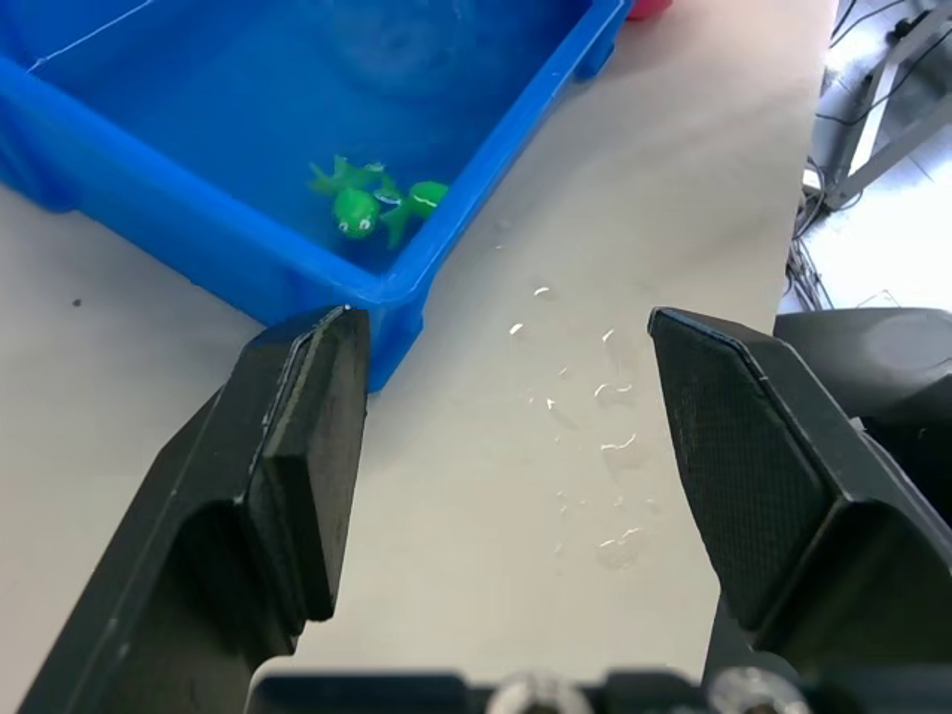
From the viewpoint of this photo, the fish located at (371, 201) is 202 millimetres away.
